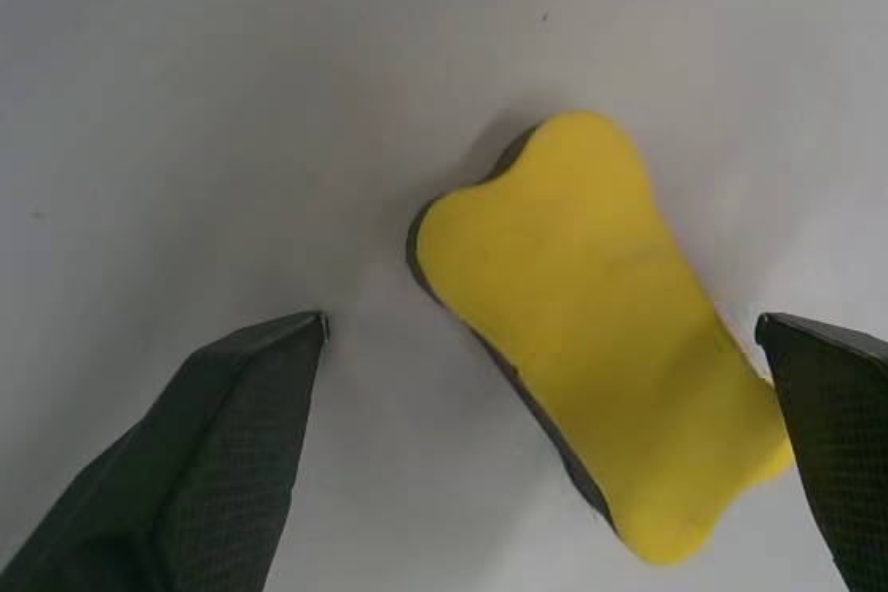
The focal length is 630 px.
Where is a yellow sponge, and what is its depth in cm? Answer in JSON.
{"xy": [554, 256], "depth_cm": 9.4}
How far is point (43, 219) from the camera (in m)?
0.09
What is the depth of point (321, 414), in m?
0.10
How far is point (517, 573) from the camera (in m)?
0.11
